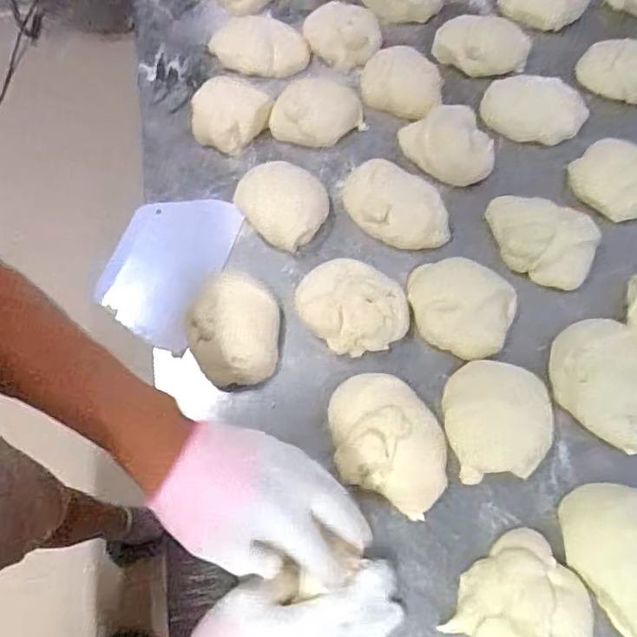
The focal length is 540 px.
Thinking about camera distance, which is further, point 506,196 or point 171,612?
point 171,612

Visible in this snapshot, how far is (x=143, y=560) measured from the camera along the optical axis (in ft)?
3.976

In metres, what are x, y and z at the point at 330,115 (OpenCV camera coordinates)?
(0.014, -0.248, 0.661)

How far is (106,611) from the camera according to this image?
1.168 metres

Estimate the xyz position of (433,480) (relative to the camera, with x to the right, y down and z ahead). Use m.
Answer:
(0.104, 0.146, 0.486)

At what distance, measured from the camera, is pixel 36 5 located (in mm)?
2000

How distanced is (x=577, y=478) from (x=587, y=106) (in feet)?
1.548

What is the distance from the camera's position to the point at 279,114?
0.674 meters

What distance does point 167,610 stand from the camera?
3.867 ft

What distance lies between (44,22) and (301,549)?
233.2 centimetres

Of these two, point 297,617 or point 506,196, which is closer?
point 297,617

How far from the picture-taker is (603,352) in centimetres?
51.8

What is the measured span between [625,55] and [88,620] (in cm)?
140.5

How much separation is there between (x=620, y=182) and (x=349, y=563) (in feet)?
1.680

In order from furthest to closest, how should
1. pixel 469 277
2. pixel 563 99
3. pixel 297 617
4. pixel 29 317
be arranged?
1. pixel 563 99
2. pixel 469 277
3. pixel 297 617
4. pixel 29 317

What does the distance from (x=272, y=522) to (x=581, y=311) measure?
39.7cm

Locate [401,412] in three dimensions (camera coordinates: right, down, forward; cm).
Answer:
(7.7, 8.7, 50.0)

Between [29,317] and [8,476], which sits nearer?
[29,317]

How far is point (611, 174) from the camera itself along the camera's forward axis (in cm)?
62.3

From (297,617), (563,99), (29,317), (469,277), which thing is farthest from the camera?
(563,99)

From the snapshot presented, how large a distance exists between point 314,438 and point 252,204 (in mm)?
284

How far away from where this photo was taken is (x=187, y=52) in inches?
30.31

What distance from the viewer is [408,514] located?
1.587 ft
